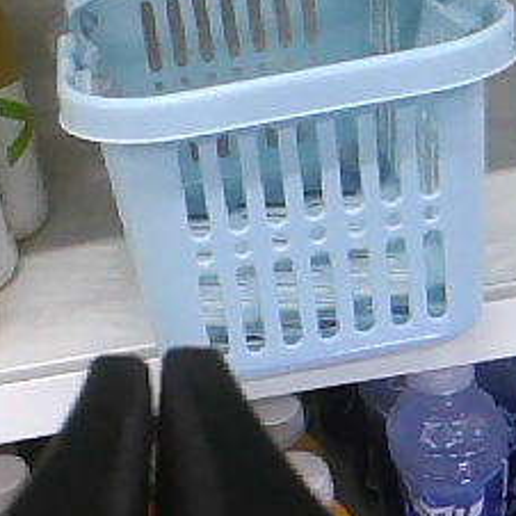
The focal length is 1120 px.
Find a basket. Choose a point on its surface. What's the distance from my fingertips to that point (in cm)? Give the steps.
Where the fingertips would meet: pixel (156, 430), depth ≈ 12.0 cm
Basket: pixel (307, 220), depth ≈ 47.9 cm
Forward = object depth - fingertip depth = 47.9 - 12.0 = 35.9 cm
Right of the fingertips ≈ 6.5 cm
Down from the fingertips ≈ 0.0 cm
Straight-line distance = √(forward² + right² + down²) = √(35.9² + 6.5² + 0.0²) = 36.5 cm
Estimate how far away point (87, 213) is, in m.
0.72
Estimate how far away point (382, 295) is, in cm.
50.0
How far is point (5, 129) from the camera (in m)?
0.67
